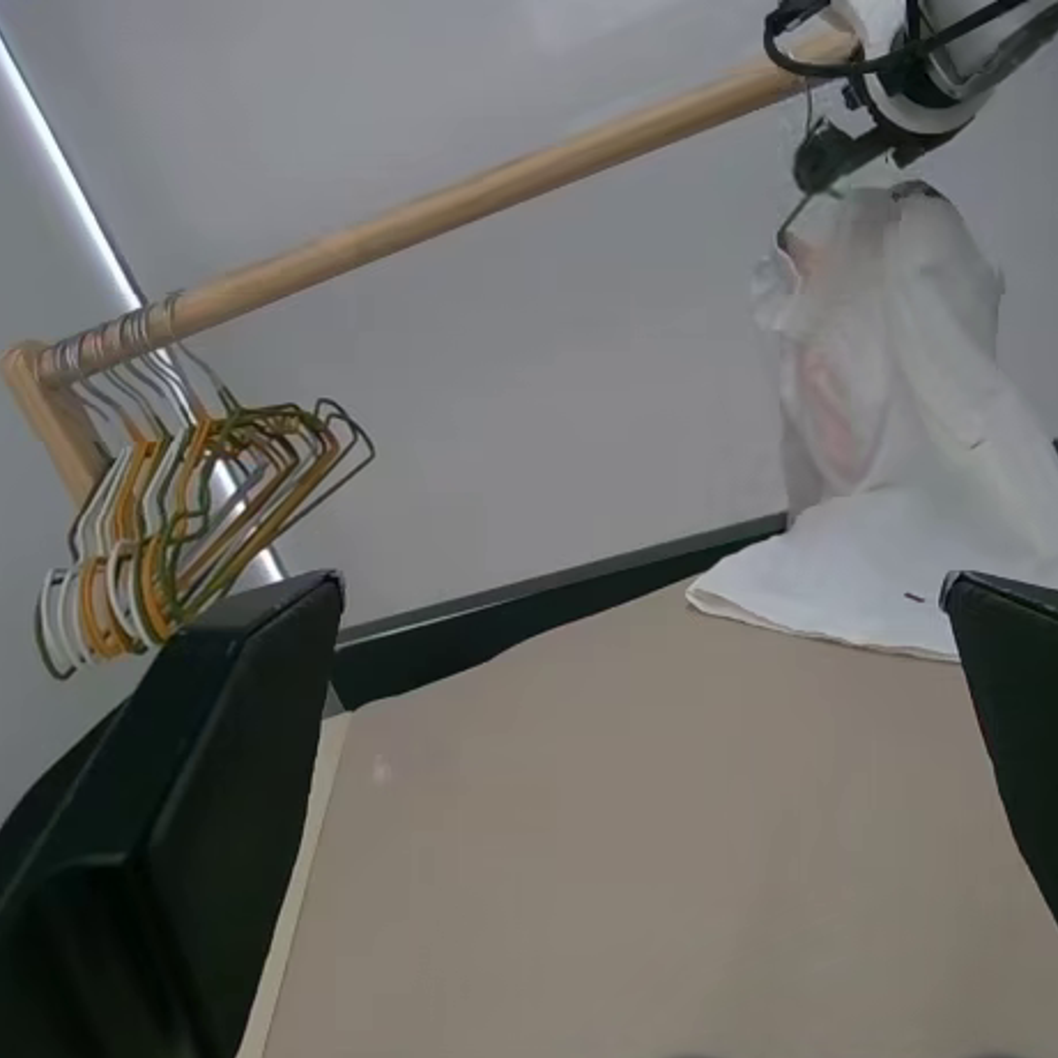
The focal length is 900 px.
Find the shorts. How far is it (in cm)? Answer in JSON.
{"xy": [893, 438], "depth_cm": 54.9}
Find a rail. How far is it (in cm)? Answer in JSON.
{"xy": [468, 205], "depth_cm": 62.2}
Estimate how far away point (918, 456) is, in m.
0.540
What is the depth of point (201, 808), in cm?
6.6
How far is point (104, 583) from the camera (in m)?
0.553
